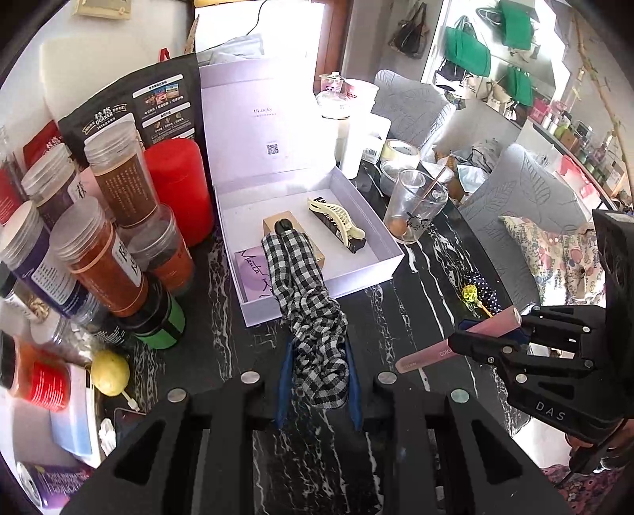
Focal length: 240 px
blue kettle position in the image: Not in view.
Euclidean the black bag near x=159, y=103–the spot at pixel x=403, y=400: 44.1 cm.
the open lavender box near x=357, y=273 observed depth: 30.1 cm.
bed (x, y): No bed visible.
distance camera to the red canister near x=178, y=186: 26.1 cm.
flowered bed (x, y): No flowered bed in view.
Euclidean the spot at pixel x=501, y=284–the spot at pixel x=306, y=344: 47.8 cm.
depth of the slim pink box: 18.0 cm.
